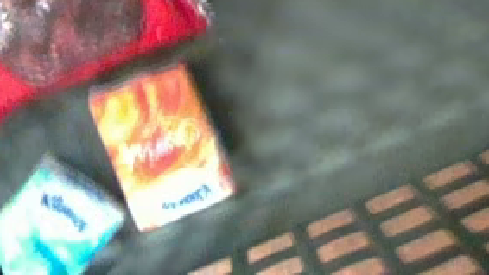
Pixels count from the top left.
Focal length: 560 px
> After a horizontal flip (left swapped with right), which half of the image would the small orange box @ x=156, y=130 be in, left or right?
(A) right
(B) left
A
> If air were blown at the teal-green packet @ x=44, y=236 from the outside inward toward the photo's middle, which way would the teal-green packet @ x=44, y=236 be pushed, left or right?
(A) right
(B) left
A
